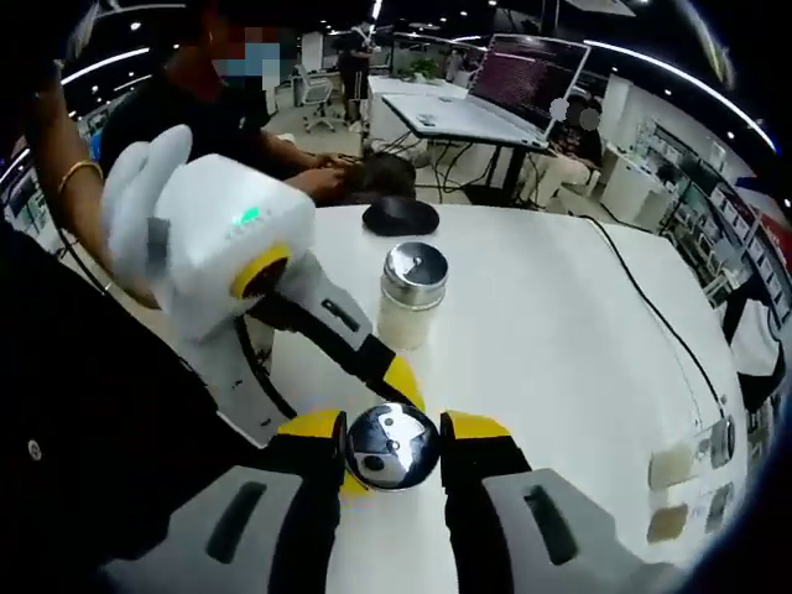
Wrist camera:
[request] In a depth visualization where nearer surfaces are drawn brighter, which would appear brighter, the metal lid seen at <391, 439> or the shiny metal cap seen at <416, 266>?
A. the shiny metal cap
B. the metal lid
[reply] B
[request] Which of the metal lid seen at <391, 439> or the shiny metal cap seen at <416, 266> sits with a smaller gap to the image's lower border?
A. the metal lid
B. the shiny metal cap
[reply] A
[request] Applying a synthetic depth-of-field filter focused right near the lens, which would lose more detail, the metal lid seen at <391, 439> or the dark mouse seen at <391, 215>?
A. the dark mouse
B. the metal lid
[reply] A
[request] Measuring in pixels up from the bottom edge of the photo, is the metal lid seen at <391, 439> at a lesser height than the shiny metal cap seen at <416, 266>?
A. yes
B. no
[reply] A
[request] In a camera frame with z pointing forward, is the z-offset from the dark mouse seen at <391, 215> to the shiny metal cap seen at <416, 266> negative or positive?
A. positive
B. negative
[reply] B
